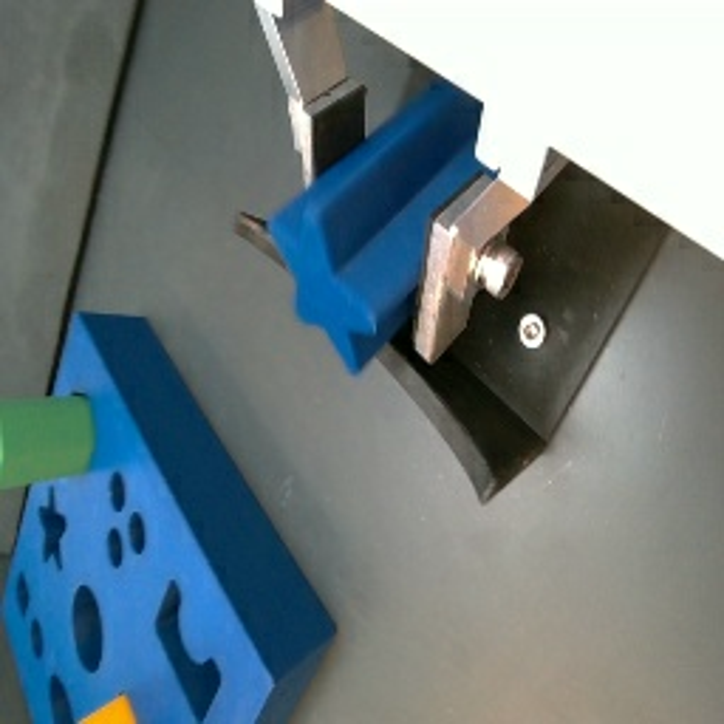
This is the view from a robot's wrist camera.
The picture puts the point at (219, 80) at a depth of 0.291 m.
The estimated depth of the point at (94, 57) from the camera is 0.340 m.
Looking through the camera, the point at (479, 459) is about 0.125 m away.
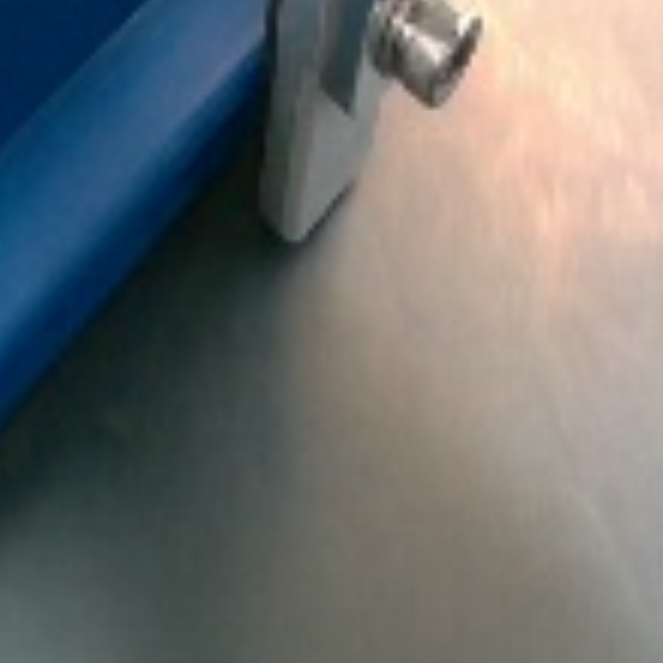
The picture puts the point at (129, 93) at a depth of 0.134 m.
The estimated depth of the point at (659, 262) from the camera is 0.150 m.
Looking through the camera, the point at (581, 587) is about 0.129 m away.
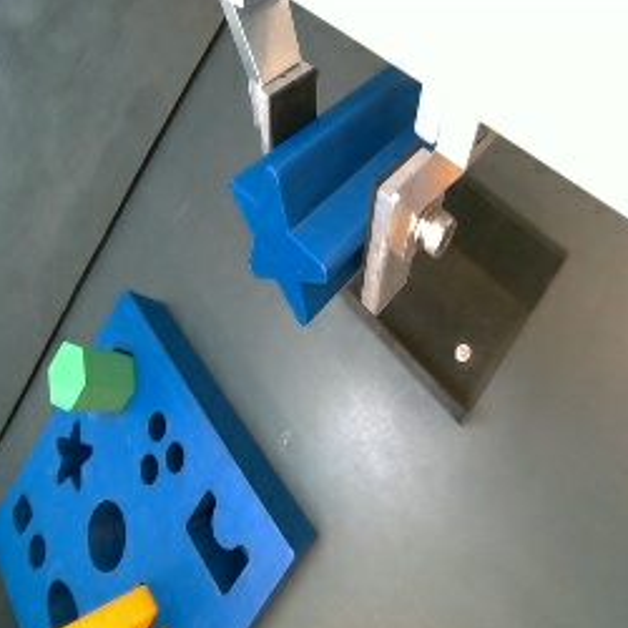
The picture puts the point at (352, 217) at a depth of 0.125 m.
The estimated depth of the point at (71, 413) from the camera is 0.354 m.
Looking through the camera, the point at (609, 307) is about 0.269 m away.
